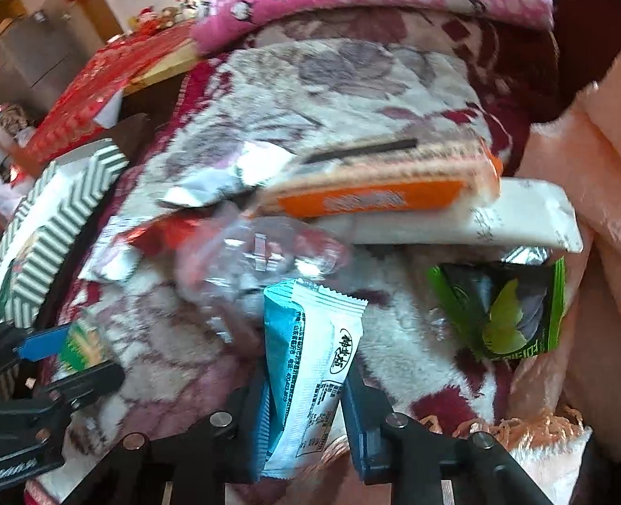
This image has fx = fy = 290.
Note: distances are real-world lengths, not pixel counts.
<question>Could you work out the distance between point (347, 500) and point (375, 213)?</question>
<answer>Approx. 124 mm.</answer>
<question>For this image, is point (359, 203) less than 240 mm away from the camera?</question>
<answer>Yes.</answer>
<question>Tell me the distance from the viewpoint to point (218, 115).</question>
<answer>Approx. 278 mm.</answer>
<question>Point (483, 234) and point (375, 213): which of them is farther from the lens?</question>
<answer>Point (375, 213).</answer>
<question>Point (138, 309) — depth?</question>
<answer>Approx. 166 mm.</answer>
